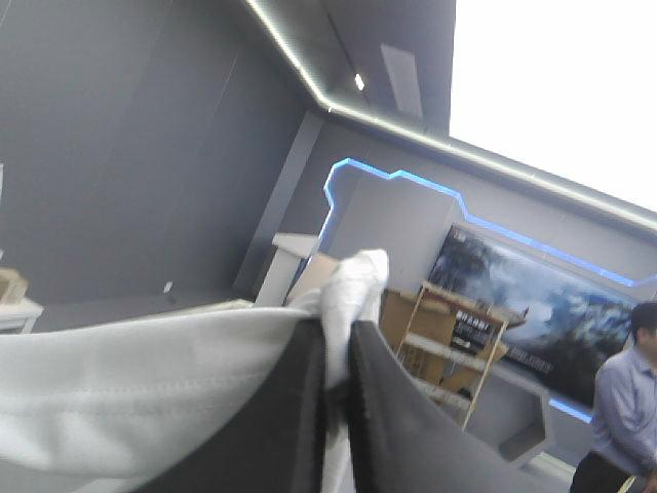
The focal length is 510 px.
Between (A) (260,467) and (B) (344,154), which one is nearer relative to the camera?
(A) (260,467)

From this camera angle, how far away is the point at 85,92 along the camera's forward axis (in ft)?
9.81

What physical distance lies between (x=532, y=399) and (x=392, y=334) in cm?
168.2

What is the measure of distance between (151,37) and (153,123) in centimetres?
61.3

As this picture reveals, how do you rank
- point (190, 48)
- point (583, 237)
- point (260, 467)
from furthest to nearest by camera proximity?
point (583, 237)
point (190, 48)
point (260, 467)

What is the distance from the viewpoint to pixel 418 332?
4542 mm

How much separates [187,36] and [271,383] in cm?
382.7

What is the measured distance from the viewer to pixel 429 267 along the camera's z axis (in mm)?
5498

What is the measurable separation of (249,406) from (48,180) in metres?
3.38

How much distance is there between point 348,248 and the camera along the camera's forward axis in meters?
5.63

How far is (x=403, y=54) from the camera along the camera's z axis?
371.1 cm

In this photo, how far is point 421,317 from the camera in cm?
455.8

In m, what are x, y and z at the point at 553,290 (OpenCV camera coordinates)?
(2.347, 0.698, 5.288)

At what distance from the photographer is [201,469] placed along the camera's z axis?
6.4 cm

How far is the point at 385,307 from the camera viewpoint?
15.215ft

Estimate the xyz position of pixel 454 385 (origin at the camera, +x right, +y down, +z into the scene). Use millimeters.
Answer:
(1123, 1439, 4504)

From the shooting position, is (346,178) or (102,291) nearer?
(102,291)

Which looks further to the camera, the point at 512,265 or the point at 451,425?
the point at 512,265

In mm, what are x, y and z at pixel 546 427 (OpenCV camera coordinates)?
(2038, 1904, 4753)

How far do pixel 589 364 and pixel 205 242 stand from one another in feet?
13.27

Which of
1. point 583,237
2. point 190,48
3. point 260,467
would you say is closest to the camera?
point 260,467

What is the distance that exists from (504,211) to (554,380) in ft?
5.88

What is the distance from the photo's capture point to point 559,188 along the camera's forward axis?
5219 millimetres
